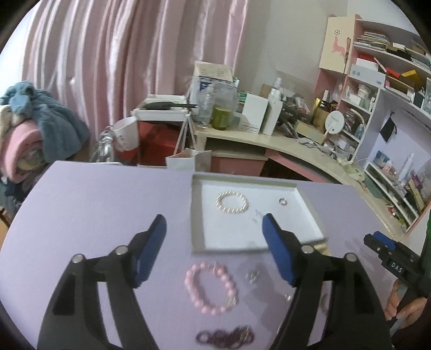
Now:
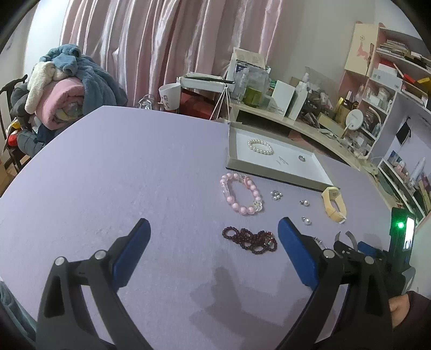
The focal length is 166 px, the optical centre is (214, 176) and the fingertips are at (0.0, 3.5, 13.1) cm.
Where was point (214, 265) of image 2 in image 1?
out of view
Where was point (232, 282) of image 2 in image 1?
out of view
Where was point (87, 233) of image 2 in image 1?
out of view
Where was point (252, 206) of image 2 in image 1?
[224, 305]
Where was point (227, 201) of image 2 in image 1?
[195, 307]
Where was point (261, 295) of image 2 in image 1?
out of view
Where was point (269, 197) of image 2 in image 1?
[244, 282]
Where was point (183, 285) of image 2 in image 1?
out of view
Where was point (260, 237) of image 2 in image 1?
[236, 334]
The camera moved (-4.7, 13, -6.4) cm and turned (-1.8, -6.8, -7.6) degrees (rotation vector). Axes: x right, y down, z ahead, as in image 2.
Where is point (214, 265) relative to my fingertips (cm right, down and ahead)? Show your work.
Match in image 1: out of view, so can't triangulate
Depth by eye ≈ 17.4 cm
Right of the camera ≈ 0.0 cm
Down from the camera ≈ 10.5 cm
Offset = (right, down, depth) − fingertips = (0.0, 10.5, 17.4) − (0.0, 3.5, 13.1) = (0.0, 7.0, 4.3) cm
Between the fingers? no
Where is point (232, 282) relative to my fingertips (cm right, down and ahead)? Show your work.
Match in image 1: out of view, so can't triangulate
Depth by eye ≈ 16.1 cm
Right of the camera ≈ 2.0 cm
Down from the camera ≈ 12.2 cm
Offset = (right, down, depth) − fingertips = (2.0, 12.2, 16.1) − (0.0, 3.5, 13.1) = (2.0, 8.7, 3.0) cm
Between the fingers? no
